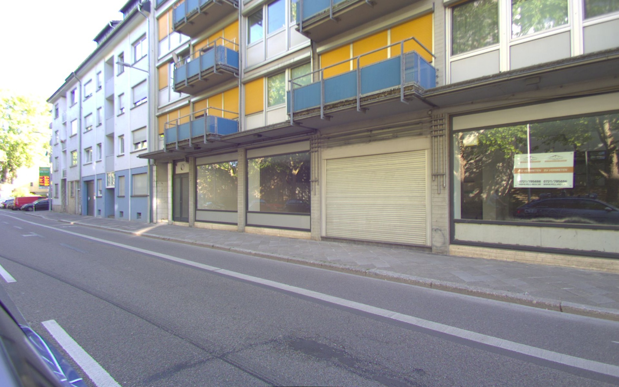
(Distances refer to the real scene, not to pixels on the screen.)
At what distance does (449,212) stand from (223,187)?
12154mm

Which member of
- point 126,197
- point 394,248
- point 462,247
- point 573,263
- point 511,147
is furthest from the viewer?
point 126,197

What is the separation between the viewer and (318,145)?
10367 mm

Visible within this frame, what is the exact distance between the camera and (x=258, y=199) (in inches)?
535

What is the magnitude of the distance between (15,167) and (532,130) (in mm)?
100293

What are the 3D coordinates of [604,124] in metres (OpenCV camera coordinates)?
(6.56, -1.46, 7.05)

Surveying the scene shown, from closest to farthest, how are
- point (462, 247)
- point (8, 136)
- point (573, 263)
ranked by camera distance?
1. point (573, 263)
2. point (462, 247)
3. point (8, 136)

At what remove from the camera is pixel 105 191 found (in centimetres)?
2470

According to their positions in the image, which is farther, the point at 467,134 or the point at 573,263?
the point at 467,134

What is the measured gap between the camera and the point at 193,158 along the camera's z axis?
623 inches

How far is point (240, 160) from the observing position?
13.3m

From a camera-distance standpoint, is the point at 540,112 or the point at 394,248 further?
the point at 394,248

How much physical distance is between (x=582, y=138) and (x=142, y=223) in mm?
20612

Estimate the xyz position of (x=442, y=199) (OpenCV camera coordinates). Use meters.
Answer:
(3.36, 0.17, 7.86)

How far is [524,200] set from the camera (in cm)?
1774

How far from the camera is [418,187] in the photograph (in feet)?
27.5

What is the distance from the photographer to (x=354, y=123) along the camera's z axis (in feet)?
31.3

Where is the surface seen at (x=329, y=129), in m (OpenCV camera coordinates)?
(0.79, -1.93, 10.21)

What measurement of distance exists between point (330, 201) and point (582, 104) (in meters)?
6.39

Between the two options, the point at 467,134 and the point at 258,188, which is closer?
the point at 467,134

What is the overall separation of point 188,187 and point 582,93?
15132mm

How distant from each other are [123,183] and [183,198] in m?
8.51

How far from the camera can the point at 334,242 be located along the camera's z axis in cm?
1013
